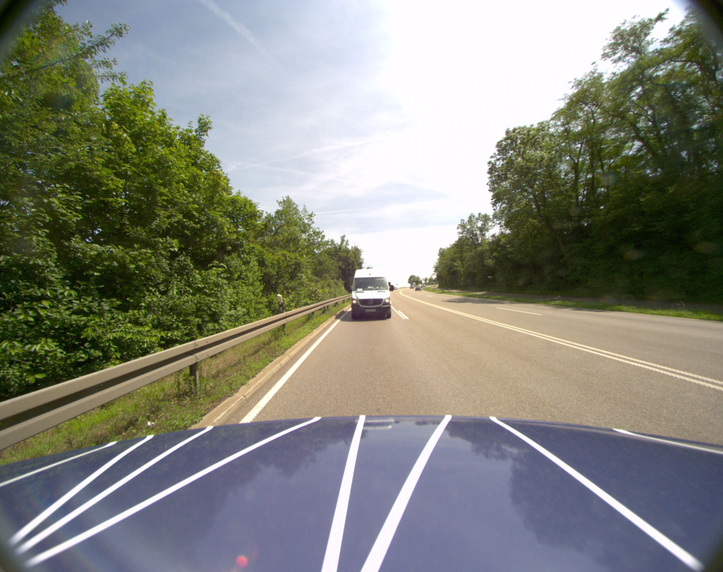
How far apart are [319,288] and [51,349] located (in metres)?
16.1

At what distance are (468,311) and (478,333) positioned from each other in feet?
23.0

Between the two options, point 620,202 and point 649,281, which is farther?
point 620,202

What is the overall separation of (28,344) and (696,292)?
27506 mm

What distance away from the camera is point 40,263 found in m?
4.20

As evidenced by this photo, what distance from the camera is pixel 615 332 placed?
810 centimetres

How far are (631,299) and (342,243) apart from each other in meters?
34.7

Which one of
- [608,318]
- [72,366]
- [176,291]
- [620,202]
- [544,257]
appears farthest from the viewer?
[544,257]

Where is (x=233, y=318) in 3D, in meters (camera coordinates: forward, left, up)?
(7.68, 3.92, -0.89)

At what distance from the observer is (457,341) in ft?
24.5

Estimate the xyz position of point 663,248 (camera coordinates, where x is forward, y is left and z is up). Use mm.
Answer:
(17452, -20637, 2766)

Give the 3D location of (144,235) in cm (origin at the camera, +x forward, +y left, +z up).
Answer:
(585, 503, 122)

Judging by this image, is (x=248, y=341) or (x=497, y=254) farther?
(x=497, y=254)

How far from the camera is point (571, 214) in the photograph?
27917 millimetres

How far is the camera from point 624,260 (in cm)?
2016

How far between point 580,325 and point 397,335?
7.03m

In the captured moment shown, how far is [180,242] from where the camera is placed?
741 centimetres

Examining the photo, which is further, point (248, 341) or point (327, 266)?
point (327, 266)

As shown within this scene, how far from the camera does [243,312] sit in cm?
942

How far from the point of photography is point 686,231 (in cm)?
1687

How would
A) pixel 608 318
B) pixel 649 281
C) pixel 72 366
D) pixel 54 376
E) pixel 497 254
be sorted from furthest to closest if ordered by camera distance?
1. pixel 497 254
2. pixel 649 281
3. pixel 608 318
4. pixel 72 366
5. pixel 54 376

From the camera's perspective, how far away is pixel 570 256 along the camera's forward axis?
2510cm

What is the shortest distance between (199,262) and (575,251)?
3139cm
